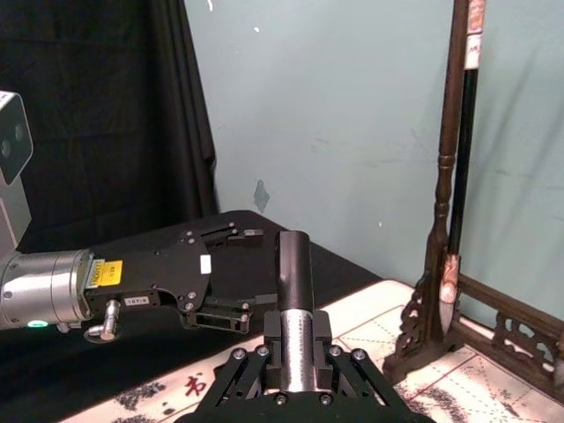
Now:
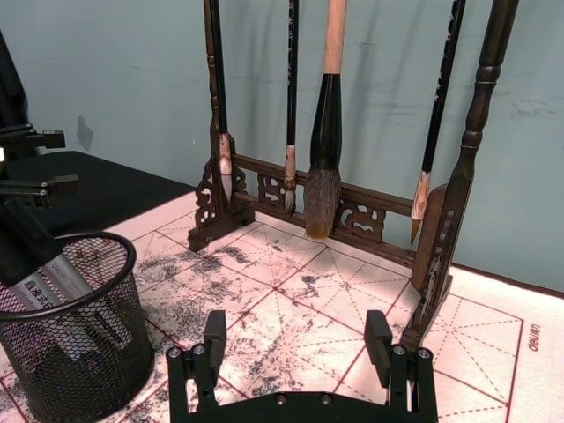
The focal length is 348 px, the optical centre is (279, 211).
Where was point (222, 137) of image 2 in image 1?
[451, 259]
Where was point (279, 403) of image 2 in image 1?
on the gripper
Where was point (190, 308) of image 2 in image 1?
out of view
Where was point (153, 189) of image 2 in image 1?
[329, 270]
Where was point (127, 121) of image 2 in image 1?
[306, 191]
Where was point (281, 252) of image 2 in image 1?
[519, 420]
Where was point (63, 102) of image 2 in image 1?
[246, 166]
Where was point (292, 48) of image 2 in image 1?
out of view
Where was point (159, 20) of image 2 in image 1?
[358, 96]
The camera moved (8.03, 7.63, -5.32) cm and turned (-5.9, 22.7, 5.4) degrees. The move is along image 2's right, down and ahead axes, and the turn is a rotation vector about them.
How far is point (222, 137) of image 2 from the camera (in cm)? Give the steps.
In image 1: (451, 259)
Lens distortion: small
Corrected for the turn = (451, 259) rotated by (5.9, -22.7, -5.4) degrees = (302, 211)
Parallax in x = 302 - 222 = 80 px
Pixels from centre = 302 - 279 = 23 px
Depth = (focal length * move right - pixels from centre * move ahead) / parallax = (348 * 8.03 - 23 * (-5.32)) / 80 = (2794.44 - (-122.36)) / 80 = 2916.8 / 80 = 36.5 cm
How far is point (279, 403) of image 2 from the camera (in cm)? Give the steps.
In image 1: it moves with the camera, so can't triangulate
Depth: about 10.6 cm
